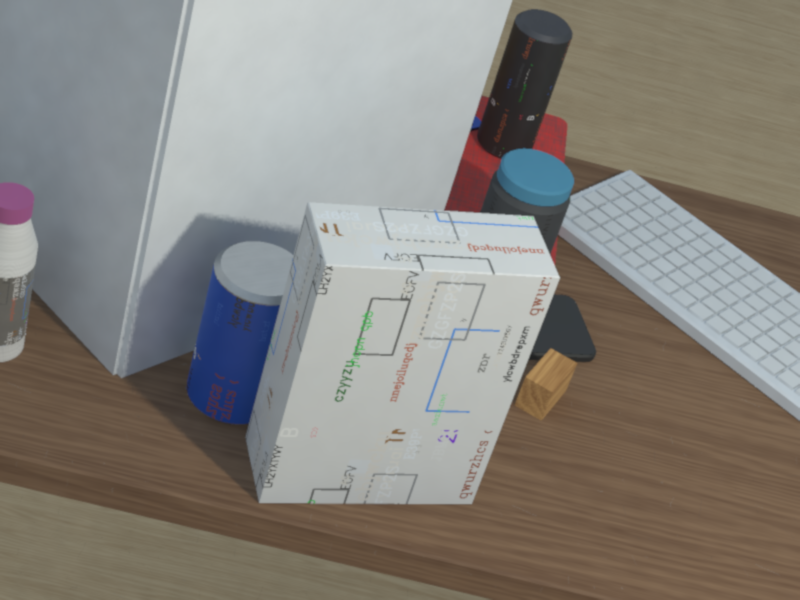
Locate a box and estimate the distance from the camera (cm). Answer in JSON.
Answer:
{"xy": [396, 354], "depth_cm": 110.9}

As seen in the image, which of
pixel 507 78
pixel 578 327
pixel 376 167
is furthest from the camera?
pixel 507 78

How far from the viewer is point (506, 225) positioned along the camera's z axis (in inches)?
44.22

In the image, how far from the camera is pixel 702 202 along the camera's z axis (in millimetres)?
1606

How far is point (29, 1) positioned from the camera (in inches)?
46.18

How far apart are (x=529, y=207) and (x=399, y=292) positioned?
0.34 meters

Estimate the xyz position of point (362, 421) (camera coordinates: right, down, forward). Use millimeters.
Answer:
(-25, 81, 1143)

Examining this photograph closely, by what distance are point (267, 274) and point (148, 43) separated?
18.1 centimetres

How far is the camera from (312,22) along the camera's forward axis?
113.4 cm

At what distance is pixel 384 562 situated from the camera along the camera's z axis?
118.5 centimetres

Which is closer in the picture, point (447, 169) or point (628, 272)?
point (447, 169)

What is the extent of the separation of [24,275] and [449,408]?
0.998 feet

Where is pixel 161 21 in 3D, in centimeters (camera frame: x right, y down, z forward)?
(-14.8, -17.3, 106.8)

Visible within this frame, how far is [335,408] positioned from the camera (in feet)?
3.71

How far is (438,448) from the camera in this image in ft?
3.86

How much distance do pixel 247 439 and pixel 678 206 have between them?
0.54 meters

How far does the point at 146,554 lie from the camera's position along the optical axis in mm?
2254

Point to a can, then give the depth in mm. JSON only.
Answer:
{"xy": [237, 329], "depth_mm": 1168}

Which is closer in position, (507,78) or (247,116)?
(247,116)
